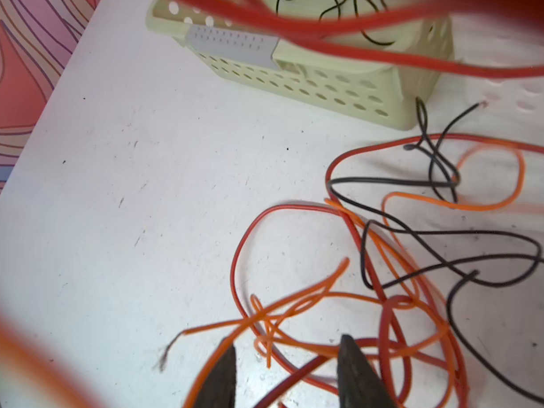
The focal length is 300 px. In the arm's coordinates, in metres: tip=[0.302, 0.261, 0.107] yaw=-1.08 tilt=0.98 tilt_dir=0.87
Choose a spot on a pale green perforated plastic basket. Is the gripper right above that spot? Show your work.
Pale green perforated plastic basket: pixel (367, 90)
Where the gripper would land: (356, 338)
Error right in the picture ≈ 0.032 m
Error up in the picture ≈ 0.113 m
Picture right, in the arm's axes = (cos(yaw), sin(yaw)) = (cos(-1.08), sin(-1.08)) = (0.471, -0.882)
Picture up, in the arm's axes = (-sin(yaw), cos(yaw)) = (0.882, 0.471)
Move = error right * picture right + error up * picture up = 0.032 * (0.471, -0.882) + 0.113 * (0.882, 0.471) = (0.115, 0.025) m
New position = tip + move = (0.302, 0.261) + (0.115, 0.025) = (0.417, 0.286) m
Distance to move = sqrt(0.115^2 + 0.025^2) = 0.118 m
Lined up (within 0.02 m)? 0.118 >= 0.02, so no
